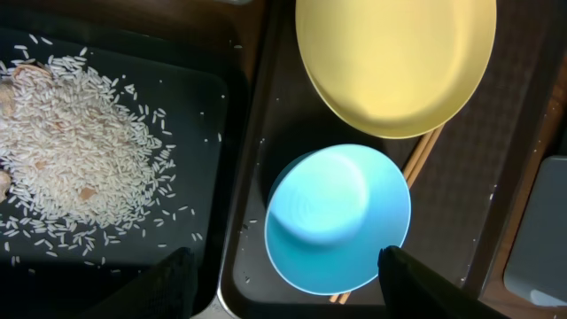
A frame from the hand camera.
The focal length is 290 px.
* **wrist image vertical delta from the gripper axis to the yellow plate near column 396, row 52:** up 2 inches
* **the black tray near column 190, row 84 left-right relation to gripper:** left
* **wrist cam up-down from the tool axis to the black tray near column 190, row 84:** up 1 inch
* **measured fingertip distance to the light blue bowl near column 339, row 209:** 7 inches
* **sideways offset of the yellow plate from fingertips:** right 4 inches
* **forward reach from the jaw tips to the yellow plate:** 8 inches
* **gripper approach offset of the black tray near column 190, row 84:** 6 inches
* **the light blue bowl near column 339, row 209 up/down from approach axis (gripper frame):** down 3 inches
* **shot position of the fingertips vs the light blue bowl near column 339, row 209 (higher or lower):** lower
